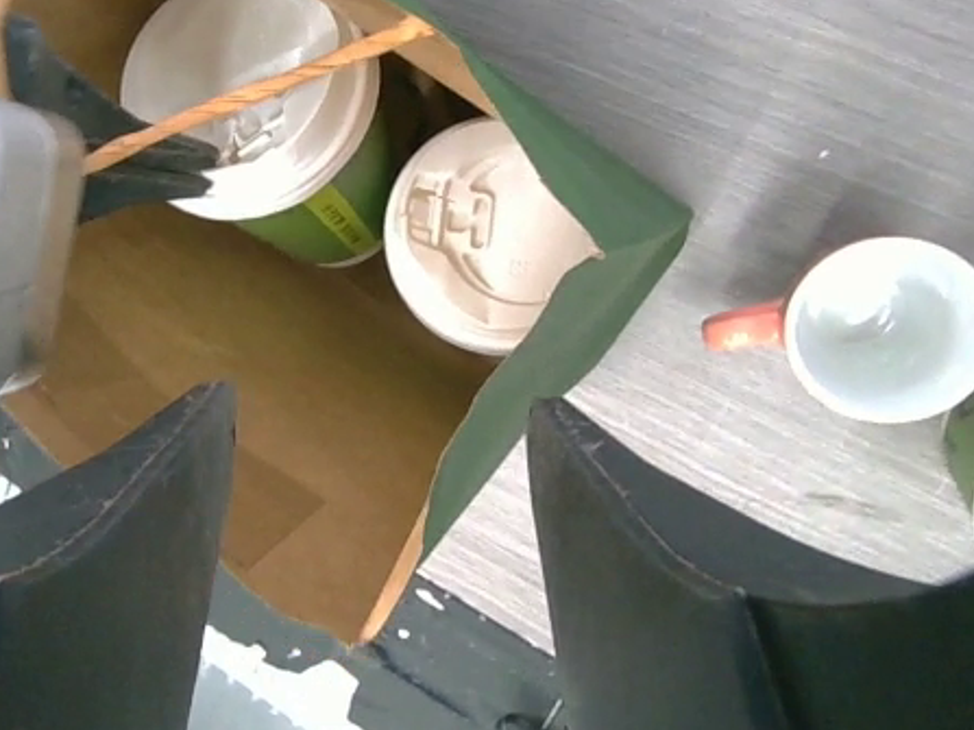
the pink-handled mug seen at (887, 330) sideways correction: right 8 inches
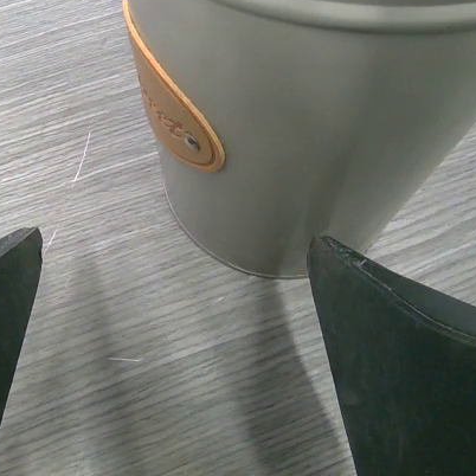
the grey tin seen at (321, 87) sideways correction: right 1 inch
